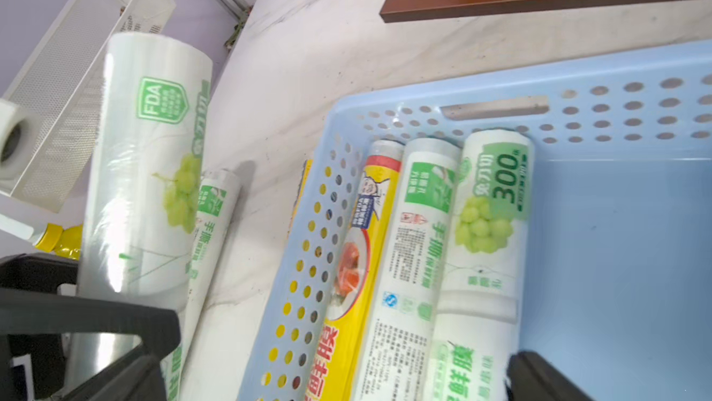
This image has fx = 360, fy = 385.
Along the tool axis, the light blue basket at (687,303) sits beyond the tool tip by eighty-one millimetres.
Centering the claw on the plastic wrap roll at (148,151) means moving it eighty-three millimetres to the left and twenty-three millimetres up.
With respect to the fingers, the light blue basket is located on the right.
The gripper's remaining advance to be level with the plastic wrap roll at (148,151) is eighty-three millimetres.
